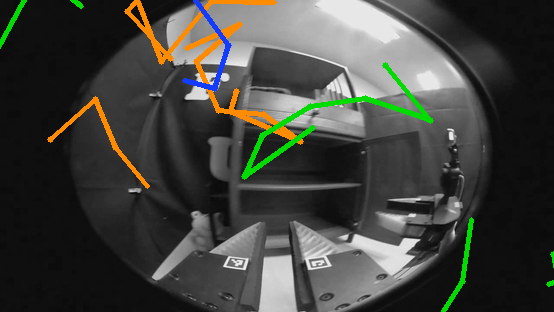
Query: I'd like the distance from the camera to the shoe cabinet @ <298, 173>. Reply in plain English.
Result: The camera is 842 mm from the shoe cabinet @ <298, 173>.
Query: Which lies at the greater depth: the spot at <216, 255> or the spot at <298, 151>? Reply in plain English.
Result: My answer is the spot at <298, 151>.
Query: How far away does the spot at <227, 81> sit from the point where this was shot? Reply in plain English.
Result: It's 889 mm away.
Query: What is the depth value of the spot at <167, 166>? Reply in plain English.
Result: About 691 mm.
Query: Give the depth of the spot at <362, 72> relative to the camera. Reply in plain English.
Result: Maybe 1688 mm.
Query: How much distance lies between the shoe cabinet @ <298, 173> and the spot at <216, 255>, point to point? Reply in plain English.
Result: That's roughly 803 mm.
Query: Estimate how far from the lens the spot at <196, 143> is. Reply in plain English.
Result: I'd say 777 mm.
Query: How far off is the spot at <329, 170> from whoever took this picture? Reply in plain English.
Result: It's 820 mm away.
